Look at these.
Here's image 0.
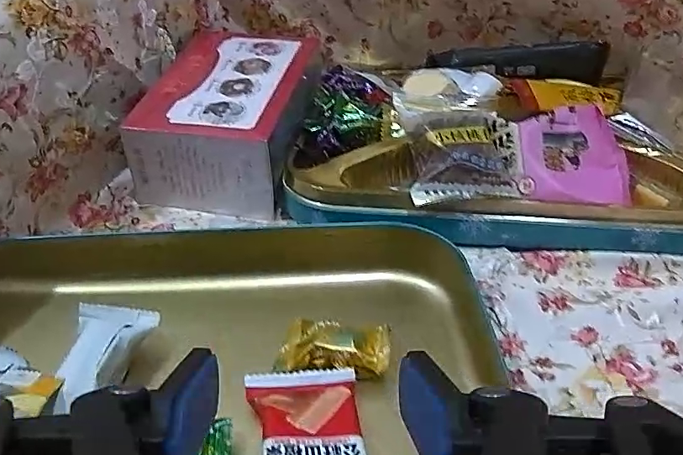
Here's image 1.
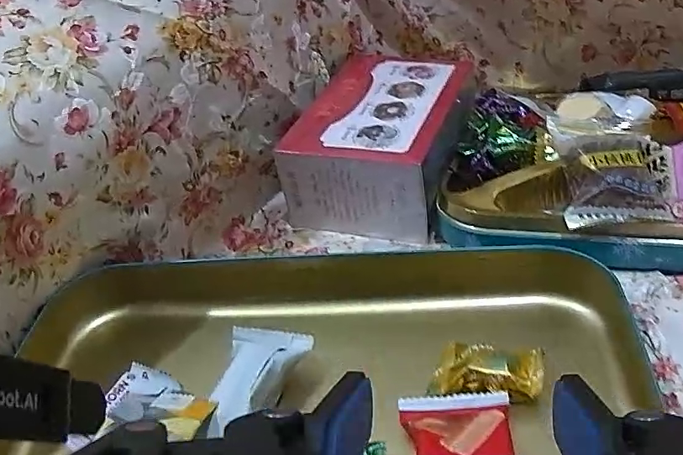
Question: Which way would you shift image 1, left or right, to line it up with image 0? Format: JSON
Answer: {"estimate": "left"}

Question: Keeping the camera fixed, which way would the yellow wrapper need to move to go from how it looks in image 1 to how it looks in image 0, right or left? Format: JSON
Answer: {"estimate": "left"}

